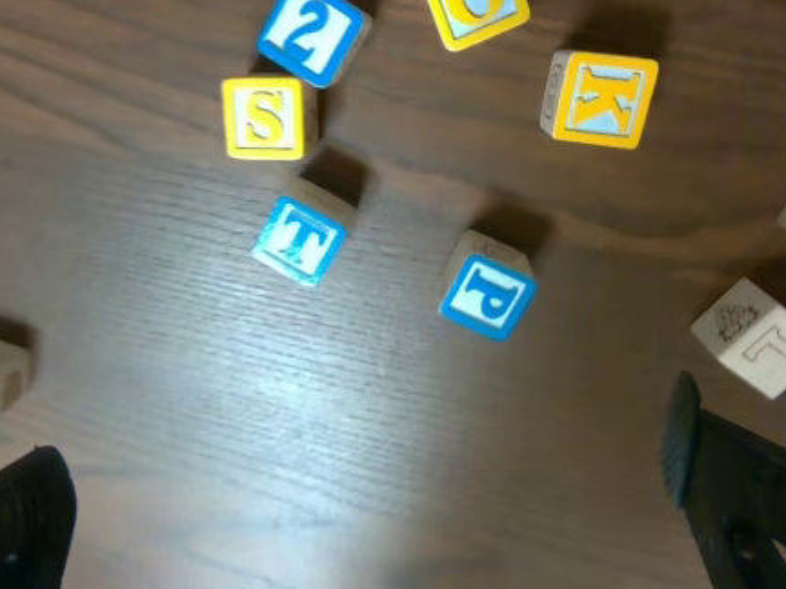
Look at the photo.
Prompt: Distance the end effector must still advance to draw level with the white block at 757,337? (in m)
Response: 0.127 metres.

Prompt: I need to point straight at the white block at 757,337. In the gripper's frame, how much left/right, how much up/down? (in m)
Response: 0.159 metres to the right, 0.053 metres down.

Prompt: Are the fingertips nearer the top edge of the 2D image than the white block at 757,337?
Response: No.

